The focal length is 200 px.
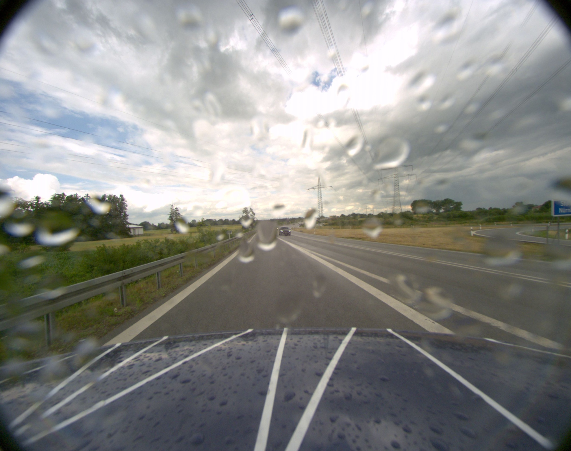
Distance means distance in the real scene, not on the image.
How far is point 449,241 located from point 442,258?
1240cm

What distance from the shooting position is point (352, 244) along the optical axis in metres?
17.6

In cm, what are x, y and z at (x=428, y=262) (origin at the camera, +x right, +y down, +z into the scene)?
(607, 147, 858)

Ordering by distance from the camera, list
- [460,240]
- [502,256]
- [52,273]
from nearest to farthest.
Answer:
[52,273], [502,256], [460,240]

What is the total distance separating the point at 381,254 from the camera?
35.7 feet

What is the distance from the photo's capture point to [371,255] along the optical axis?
34.5 feet

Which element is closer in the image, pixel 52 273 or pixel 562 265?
pixel 52 273

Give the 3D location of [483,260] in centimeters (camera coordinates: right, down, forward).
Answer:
(863, 145, 880)

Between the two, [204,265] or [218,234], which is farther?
[218,234]

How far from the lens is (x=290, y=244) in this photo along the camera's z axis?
55.5 ft

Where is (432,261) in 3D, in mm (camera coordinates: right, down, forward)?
(6279, 1467, 8659)

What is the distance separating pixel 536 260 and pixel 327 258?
9050 millimetres

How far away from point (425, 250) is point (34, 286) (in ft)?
60.9

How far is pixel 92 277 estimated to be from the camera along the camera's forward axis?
6905mm

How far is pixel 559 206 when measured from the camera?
8980mm

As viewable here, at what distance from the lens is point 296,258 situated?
32.6 ft

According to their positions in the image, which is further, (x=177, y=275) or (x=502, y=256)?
(x=502, y=256)

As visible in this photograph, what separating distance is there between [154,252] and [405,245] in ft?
58.6

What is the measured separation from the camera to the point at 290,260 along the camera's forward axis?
9535 mm

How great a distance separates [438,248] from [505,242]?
7543 mm

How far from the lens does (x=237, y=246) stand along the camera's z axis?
55.5ft

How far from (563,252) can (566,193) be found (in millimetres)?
4702

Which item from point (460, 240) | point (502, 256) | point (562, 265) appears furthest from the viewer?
point (460, 240)
